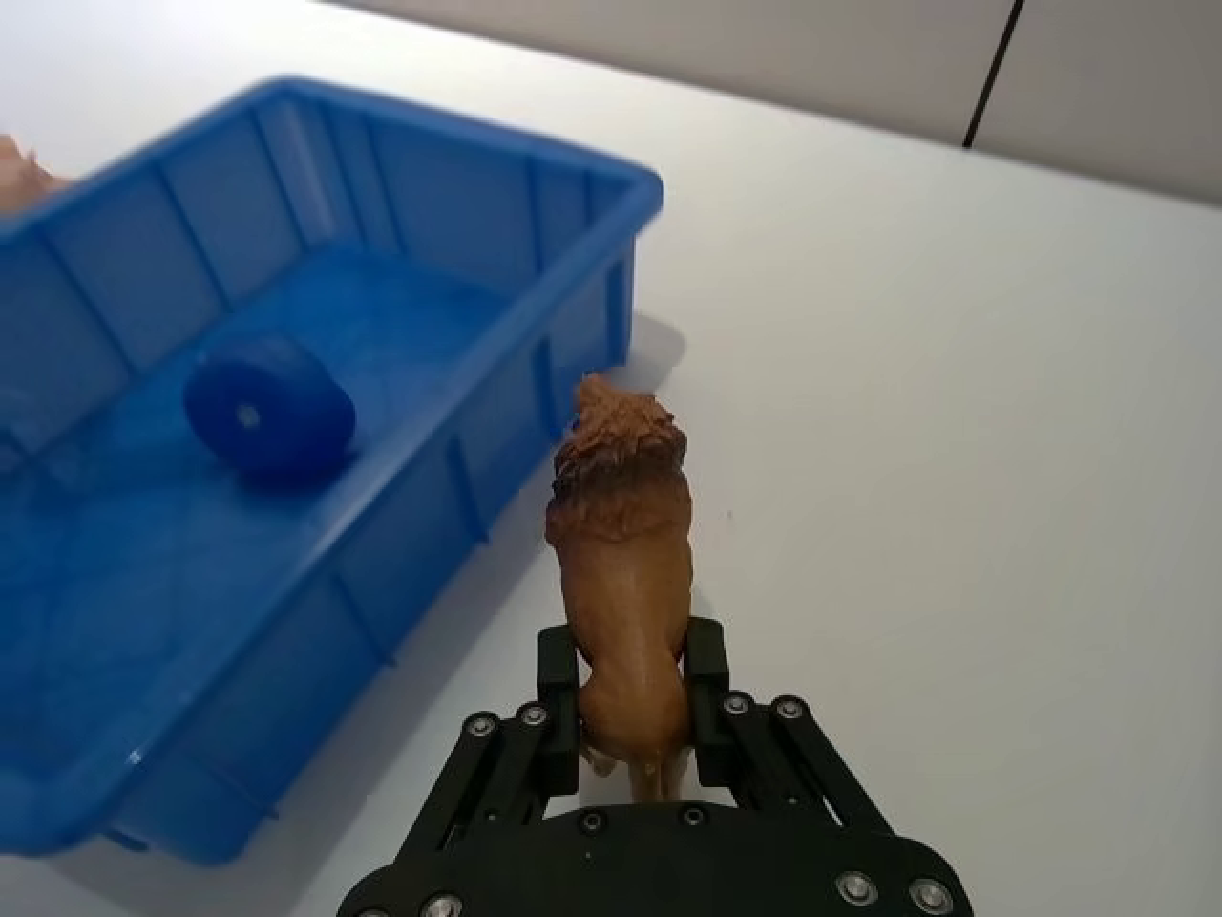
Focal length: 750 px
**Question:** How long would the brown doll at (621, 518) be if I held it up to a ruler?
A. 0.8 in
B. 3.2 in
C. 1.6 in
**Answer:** B.

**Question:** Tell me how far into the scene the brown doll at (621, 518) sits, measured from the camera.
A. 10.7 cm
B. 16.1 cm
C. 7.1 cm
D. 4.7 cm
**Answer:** B.

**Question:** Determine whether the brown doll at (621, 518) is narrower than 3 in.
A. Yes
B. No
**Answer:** A.

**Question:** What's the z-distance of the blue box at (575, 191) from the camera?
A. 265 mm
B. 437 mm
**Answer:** A.

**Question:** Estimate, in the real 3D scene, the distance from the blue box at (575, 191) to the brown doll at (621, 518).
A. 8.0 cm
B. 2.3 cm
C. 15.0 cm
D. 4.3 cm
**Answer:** C.

